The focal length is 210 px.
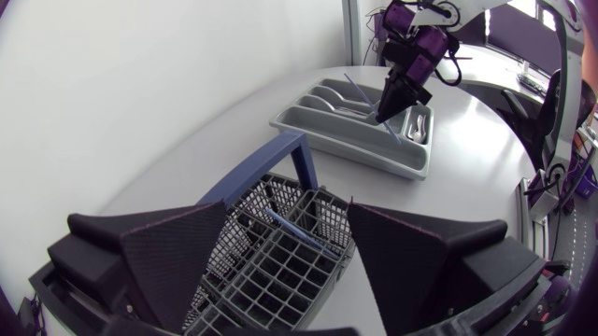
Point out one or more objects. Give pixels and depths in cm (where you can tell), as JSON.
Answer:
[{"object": "thin blue stick", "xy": [291, 230], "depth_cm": 17.8}, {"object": "basket", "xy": [271, 279], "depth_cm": 16.4}, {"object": "organizer", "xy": [355, 145]}]

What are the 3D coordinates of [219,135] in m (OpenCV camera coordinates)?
(-0.203, -0.047, 0.582)

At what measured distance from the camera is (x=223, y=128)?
0.610m

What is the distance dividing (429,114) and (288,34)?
658mm

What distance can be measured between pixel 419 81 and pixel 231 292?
1.242ft

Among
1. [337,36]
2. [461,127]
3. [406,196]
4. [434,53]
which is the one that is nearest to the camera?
[434,53]

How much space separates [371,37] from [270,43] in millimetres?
949

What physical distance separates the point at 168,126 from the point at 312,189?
521 millimetres

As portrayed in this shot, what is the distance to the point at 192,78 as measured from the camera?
1.874ft

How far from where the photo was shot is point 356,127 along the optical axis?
45.0 cm

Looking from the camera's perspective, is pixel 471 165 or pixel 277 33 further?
pixel 277 33

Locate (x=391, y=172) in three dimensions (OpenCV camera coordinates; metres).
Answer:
(0.199, 0.039, 0.381)

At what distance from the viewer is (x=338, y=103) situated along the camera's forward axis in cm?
58.2

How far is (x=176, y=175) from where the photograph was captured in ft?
1.573

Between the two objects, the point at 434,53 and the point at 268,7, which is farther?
the point at 268,7

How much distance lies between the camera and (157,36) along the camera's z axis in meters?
0.428

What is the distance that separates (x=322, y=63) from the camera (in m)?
1.097

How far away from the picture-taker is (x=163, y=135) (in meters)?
0.551
